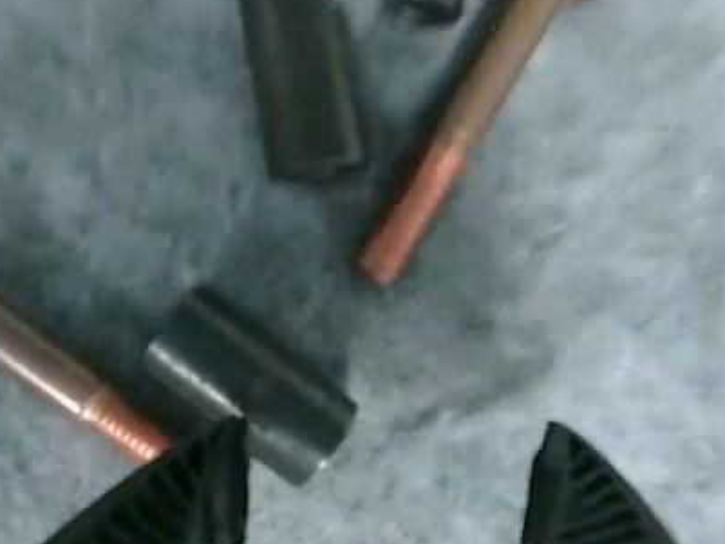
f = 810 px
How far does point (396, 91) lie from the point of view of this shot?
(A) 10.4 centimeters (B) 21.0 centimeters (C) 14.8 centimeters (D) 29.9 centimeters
C
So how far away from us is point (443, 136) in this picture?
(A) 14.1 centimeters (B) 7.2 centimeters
A
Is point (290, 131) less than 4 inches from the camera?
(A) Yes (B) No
B
